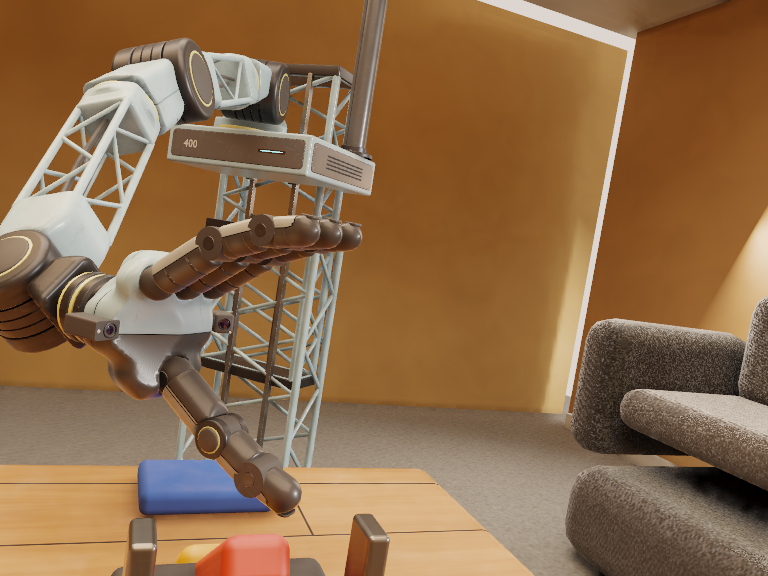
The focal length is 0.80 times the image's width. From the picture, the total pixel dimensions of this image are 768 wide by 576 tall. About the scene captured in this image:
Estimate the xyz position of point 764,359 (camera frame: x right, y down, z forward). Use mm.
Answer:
(1458, 274, 2381)

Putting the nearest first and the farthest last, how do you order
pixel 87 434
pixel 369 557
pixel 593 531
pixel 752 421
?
pixel 369 557 → pixel 752 421 → pixel 593 531 → pixel 87 434

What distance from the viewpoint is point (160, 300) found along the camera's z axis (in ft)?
1.472

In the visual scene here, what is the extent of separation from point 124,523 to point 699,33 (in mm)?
4098

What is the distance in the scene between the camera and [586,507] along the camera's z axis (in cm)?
226.4

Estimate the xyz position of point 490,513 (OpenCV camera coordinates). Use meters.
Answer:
(0.453, 0.960, 2.644)

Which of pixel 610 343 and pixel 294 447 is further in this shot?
pixel 294 447

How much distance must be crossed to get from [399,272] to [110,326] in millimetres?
3633

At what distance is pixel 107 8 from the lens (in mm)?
3267

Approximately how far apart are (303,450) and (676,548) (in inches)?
67.85

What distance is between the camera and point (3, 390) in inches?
127.29

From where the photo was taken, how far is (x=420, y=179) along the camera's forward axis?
4.027 metres

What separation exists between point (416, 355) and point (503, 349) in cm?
67.7

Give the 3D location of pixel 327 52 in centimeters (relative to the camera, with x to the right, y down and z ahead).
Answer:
(-33.7, -140.6, 370.9)

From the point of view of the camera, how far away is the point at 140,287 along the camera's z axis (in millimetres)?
440

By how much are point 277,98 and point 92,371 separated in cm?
269.6

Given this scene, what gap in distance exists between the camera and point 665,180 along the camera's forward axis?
147.89 inches

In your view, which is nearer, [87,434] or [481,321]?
[87,434]

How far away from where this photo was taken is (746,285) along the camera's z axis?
125.18 inches

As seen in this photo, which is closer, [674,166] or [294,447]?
[294,447]

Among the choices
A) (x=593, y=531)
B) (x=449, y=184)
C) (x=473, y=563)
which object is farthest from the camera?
(x=449, y=184)

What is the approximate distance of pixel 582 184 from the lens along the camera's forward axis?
14.717 ft

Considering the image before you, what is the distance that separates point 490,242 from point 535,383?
1.118 meters
